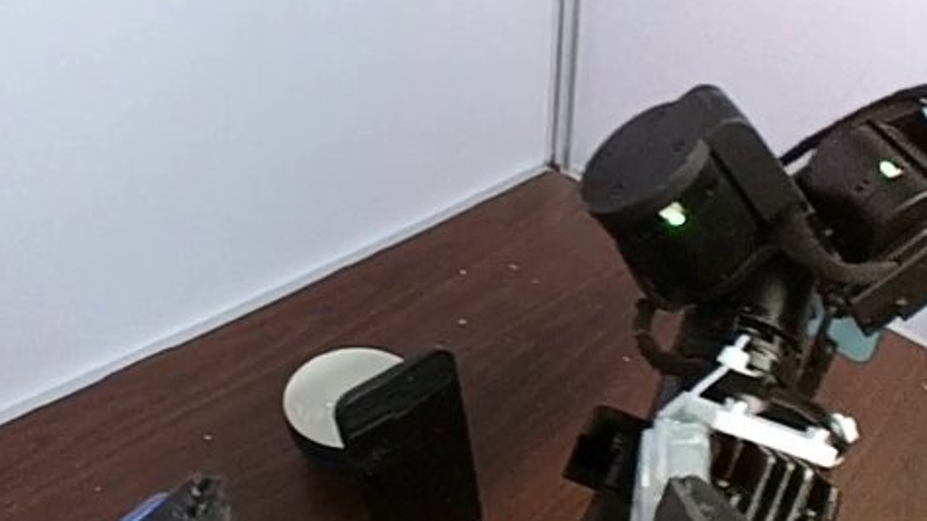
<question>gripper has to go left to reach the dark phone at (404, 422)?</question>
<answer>Yep.</answer>
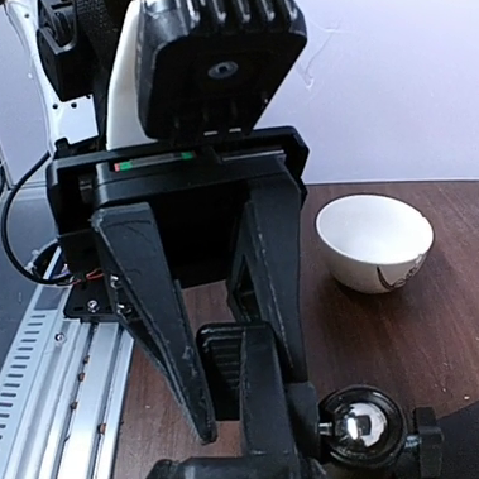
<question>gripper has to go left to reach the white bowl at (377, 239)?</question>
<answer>Nope.</answer>
